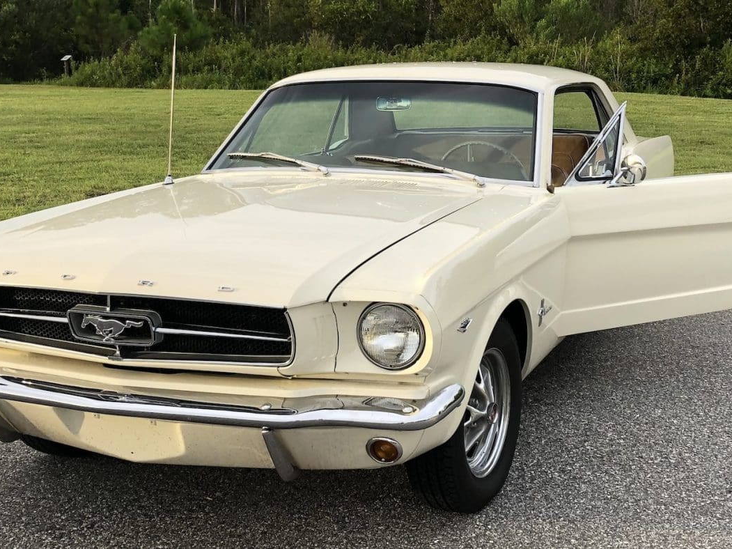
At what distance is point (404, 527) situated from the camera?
9.60ft

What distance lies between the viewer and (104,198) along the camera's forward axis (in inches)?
150

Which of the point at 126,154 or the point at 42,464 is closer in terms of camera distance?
the point at 42,464

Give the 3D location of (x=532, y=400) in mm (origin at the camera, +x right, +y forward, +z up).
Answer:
(750, 4038, -570)

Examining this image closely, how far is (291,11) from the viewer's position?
5285 cm

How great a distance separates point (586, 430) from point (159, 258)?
2.01 meters

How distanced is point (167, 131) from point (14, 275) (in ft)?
41.9

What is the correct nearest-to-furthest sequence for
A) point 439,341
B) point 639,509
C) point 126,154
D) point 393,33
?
point 439,341
point 639,509
point 126,154
point 393,33

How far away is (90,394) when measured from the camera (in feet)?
8.50

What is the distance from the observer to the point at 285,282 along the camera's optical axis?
2443 mm

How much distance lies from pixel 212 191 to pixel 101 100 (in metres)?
20.4

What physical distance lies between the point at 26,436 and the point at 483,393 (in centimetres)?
160

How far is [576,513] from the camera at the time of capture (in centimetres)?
302

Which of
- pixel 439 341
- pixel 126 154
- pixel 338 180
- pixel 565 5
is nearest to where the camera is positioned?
pixel 439 341

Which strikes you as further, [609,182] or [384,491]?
[609,182]

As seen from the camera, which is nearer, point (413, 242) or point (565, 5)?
point (413, 242)

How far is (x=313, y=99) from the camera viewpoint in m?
4.26

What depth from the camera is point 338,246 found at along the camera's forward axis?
8.81 feet

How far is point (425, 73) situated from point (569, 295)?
1.25 metres

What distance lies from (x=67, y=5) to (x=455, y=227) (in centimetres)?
4466

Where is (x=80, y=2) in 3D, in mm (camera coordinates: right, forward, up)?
(-13372, 41420, 12735)

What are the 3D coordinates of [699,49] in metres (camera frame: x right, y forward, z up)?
(10.99, 29.62, 7.42)

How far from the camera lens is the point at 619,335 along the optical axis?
5.09m
